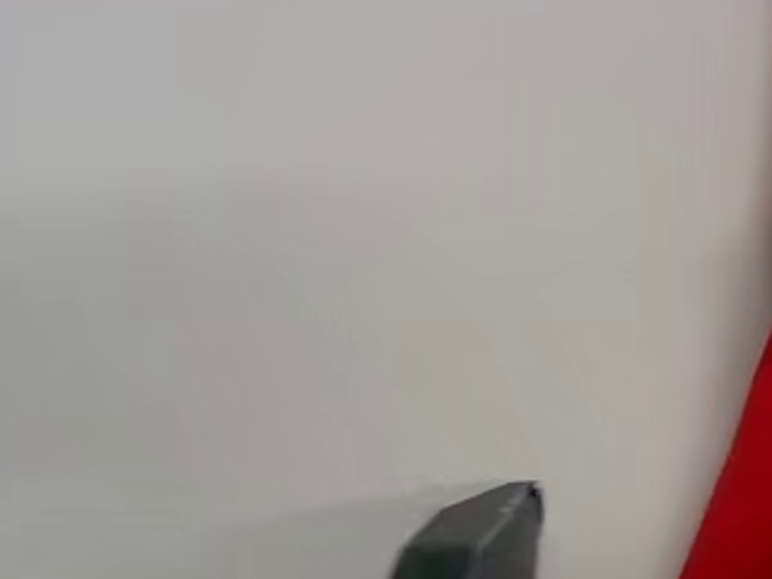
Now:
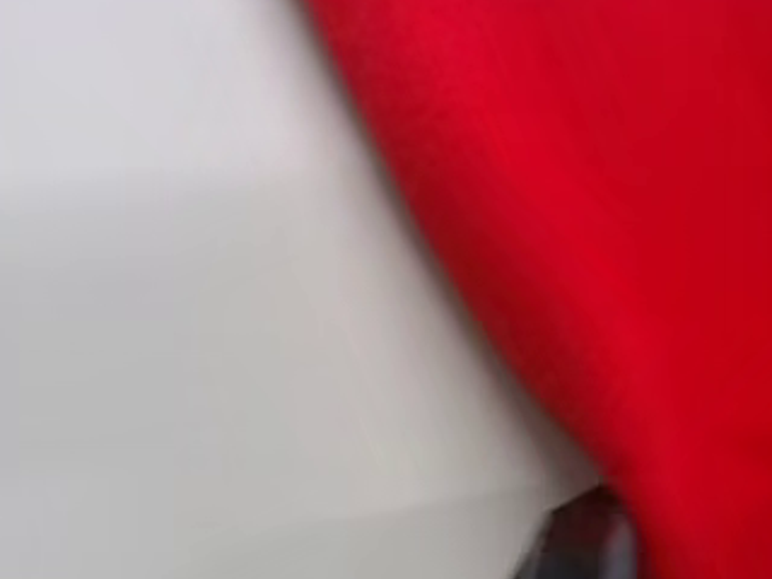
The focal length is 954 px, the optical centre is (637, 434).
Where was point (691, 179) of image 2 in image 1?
out of view
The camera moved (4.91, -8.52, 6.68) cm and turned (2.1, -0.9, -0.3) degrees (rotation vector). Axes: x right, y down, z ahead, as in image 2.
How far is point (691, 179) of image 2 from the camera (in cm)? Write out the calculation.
Same point in image 1: out of view, so can't triangulate
Estimated depth: about 11.7 cm
